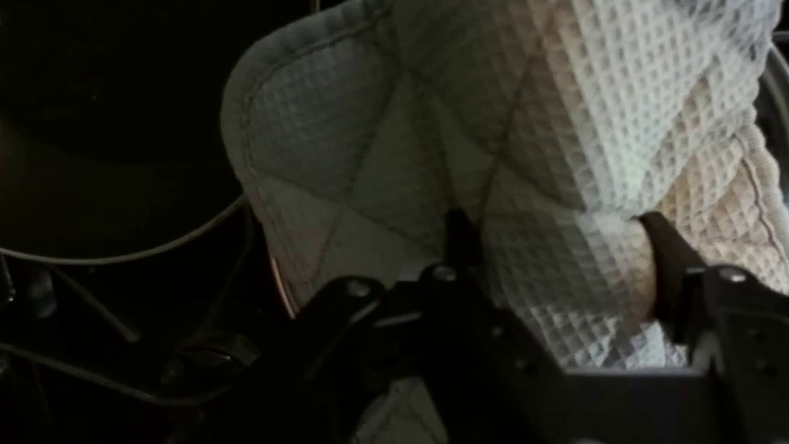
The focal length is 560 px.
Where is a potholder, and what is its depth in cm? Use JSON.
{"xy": [414, 164], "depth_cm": 15.3}
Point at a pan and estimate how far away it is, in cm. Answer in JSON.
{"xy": [110, 111], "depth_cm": 24.1}
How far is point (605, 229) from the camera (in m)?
0.14
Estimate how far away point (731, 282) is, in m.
0.12
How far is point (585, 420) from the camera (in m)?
0.07
